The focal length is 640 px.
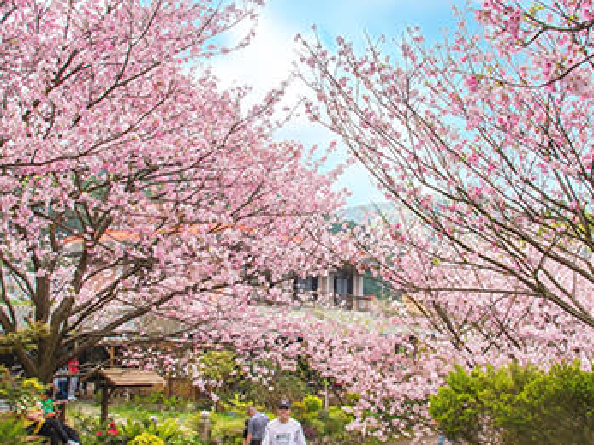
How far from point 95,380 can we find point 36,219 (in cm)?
1349

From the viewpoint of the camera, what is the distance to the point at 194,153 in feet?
29.2

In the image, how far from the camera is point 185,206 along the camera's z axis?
975cm

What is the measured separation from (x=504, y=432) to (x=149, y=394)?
1616 cm

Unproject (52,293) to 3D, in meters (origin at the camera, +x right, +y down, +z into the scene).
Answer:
(-4.00, 1.16, 10.57)

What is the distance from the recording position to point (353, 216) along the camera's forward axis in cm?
1685

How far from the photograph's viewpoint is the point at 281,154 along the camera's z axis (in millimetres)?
11188

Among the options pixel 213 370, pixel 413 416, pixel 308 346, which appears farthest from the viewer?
pixel 213 370

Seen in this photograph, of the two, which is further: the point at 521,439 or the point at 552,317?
the point at 552,317

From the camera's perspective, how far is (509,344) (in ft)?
29.9

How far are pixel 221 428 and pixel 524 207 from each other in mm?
11811

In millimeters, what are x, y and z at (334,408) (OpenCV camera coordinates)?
(1155, 5660, 19626)

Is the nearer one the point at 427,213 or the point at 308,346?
the point at 427,213

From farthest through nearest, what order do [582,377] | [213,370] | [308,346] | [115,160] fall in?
[213,370]
[308,346]
[115,160]
[582,377]

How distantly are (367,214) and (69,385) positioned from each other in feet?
35.7

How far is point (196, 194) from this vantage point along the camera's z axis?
1021 cm

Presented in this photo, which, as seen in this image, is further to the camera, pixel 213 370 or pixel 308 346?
pixel 213 370

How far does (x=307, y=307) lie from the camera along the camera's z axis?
15.0 metres

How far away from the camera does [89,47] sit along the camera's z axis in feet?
25.9

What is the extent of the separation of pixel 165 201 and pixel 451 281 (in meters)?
4.77

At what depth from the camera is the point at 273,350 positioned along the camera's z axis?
40.7 ft

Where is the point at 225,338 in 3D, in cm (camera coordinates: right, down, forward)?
(-123, 198, 1107)

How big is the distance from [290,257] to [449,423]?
5.33 metres
